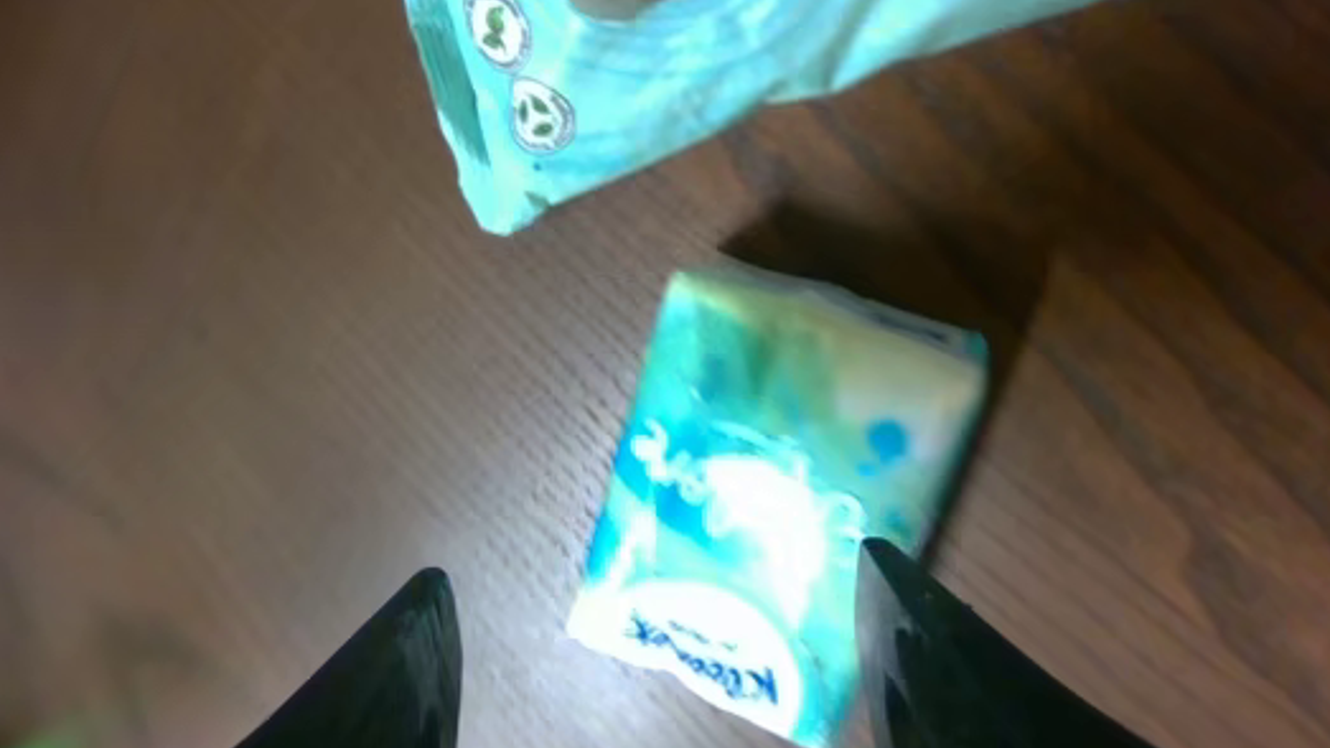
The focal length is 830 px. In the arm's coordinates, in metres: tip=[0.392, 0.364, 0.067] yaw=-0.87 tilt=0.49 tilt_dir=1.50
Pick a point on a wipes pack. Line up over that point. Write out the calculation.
Wipes pack: pixel (807, 398)
Where the gripper would land: (722, 513)
Offset right in the picture ≈ 0.013 m
Offset up in the picture ≈ 0.020 m
Picture right, in the arm's axes = (cos(yaw), sin(yaw)) = (cos(-0.87), sin(-0.87)) = (0.645, -0.764)
Picture up, in the arm's axes = (-sin(yaw), cos(yaw)) = (0.764, 0.645)
Move = offset right * picture right + offset up * picture up = 0.013 * (0.645, -0.764) + 0.020 * (0.764, 0.645) = (0.024, 0.003) m
Target = tip + move = (0.392, 0.364) + (0.024, 0.003) = (0.416, 0.367) m
Distance to move = sqrt(0.024^2 + 0.003^2) = 0.024 m
Lined up before moving (within 0.02 m)? 0.024 >= 0.02, so no
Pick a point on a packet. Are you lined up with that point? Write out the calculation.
Packet: pixel (644, 1)
Where the gripper would land: (722, 513)
Offset right in the picture ≈ -0.010 m
Offset up in the picture ≈ 0.079 m
Picture right, in the arm's axes = (cos(yaw), sin(yaw)) = (cos(-0.87), sin(-0.87)) = (0.645, -0.764)
Picture up, in the arm's axes = (-sin(yaw), cos(yaw)) = (0.764, 0.645)
Move = offset right * picture right + offset up * picture up = -0.010 * (0.645, -0.764) + 0.079 * (0.764, 0.645) = (0.054, 0.059) m
Target = tip + move = (0.392, 0.364) + (0.054, 0.059) = (0.446, 0.423) m
Distance to move = sqrt(0.054^2 + 0.059^2) = 0.080 m
Lined up (within 0.02 m)? 0.080 >= 0.02, so no
